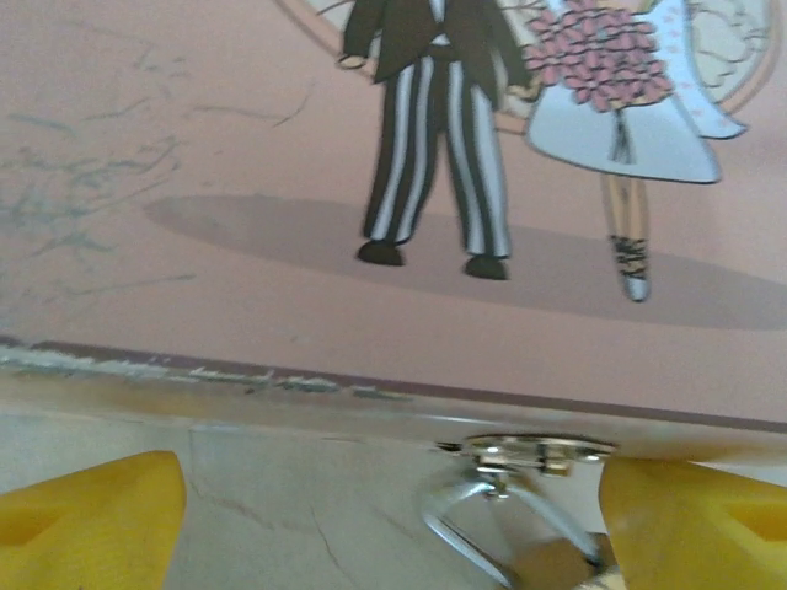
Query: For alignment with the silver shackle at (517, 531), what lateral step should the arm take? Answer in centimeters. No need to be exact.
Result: Roughly 4 centimeters right.
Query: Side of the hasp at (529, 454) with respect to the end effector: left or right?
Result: Pretty sure it's right.
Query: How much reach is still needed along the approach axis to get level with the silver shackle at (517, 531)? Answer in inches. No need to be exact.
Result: 1 inch or so.
